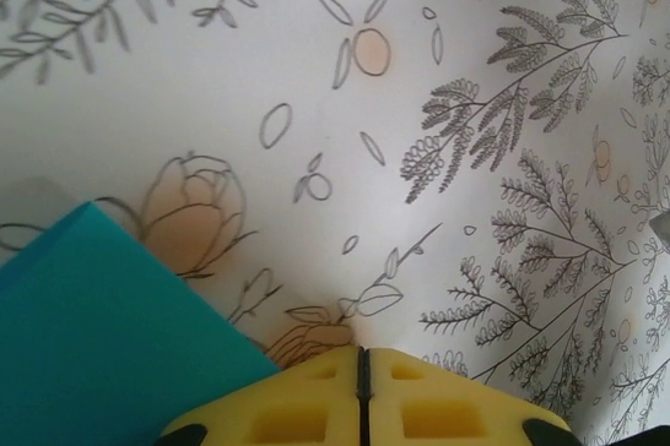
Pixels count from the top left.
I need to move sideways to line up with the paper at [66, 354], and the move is 38 mm to the left.
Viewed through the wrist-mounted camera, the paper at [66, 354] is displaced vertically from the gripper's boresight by 28 mm up.
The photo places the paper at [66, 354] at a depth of 59 mm.
